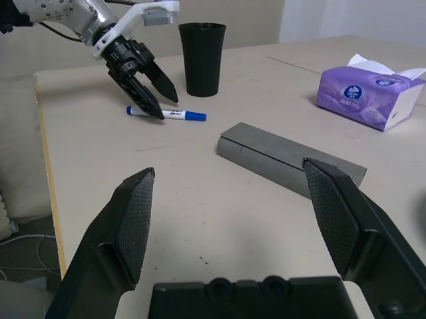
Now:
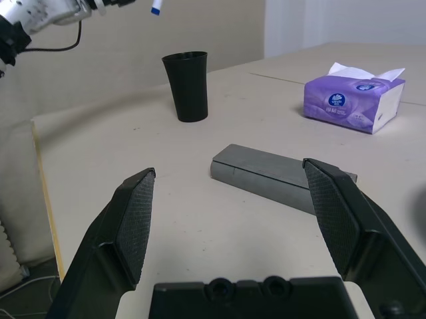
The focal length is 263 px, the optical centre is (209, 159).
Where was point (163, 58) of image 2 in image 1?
[179, 26]
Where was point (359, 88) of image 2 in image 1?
[378, 82]
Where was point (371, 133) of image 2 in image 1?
[382, 130]
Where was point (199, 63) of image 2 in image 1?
[216, 36]
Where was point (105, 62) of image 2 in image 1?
hidden
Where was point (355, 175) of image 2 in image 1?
[365, 169]
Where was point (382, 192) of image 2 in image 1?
[388, 189]
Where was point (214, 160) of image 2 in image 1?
[222, 136]
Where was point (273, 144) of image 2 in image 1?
[282, 129]
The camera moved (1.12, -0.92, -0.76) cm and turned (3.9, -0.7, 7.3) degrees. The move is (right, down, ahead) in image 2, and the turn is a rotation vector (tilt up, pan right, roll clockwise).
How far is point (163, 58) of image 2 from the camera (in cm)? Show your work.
In image 1: (179, 26)
Lens distortion: small
Corrected for the turn = (179, 26) rotated by (-3.9, 0.7, -7.3) degrees = (168, 52)
Parallax in y = 52 - 58 = -6 px, too small to triangulate
Estimated depth ≈ 49.1 cm
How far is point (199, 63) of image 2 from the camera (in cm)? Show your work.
In image 1: (216, 36)
Lens distortion: small
Corrected for the turn = (216, 36) rotated by (-3.9, 0.7, -7.3) degrees = (205, 57)
Parallax in x = 205 - 199 = 6 px, too small to triangulate
Estimated depth ≈ 46.3 cm
